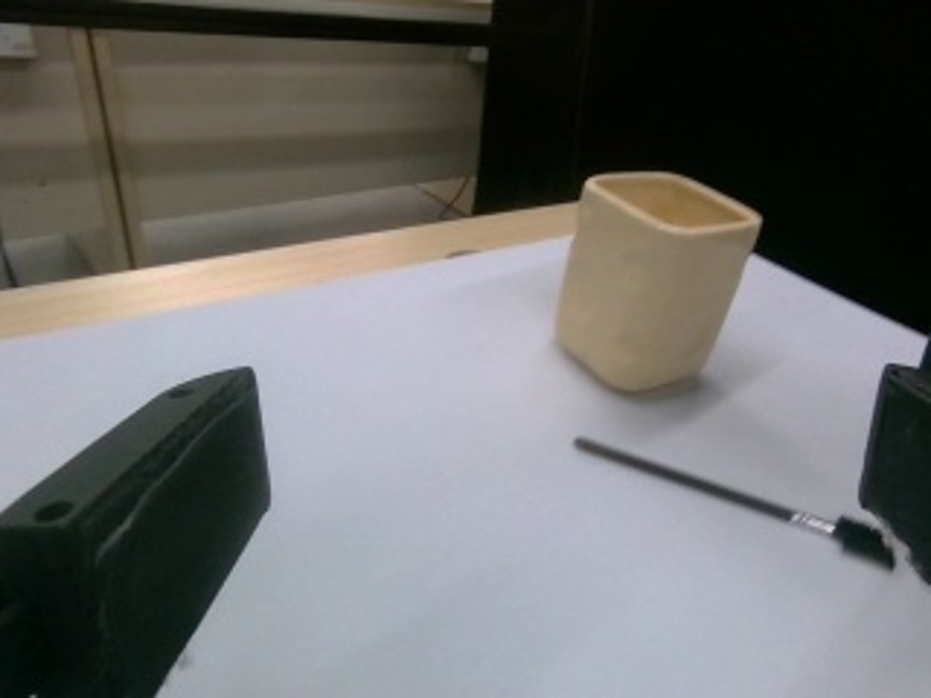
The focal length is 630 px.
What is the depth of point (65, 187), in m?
1.241
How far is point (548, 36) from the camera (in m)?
1.307
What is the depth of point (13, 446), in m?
0.277
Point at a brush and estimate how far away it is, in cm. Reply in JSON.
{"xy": [862, 542], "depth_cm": 30.4}
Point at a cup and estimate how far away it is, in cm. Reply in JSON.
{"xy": [664, 239], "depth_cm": 32.2}
